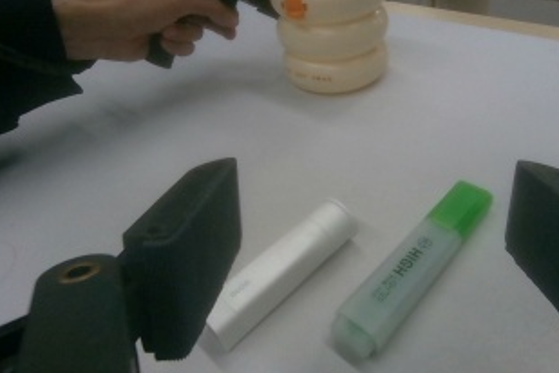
<question>Not the length, the width: how wide is the highlighter at (x=371, y=314)? Give it in millimeters. Just the number.</question>
<answer>23</answer>
<question>Estimate the distance from the camera to the highlighter at (x=371, y=314). Give it in millimeters. Just the number.</question>
<answer>174</answer>
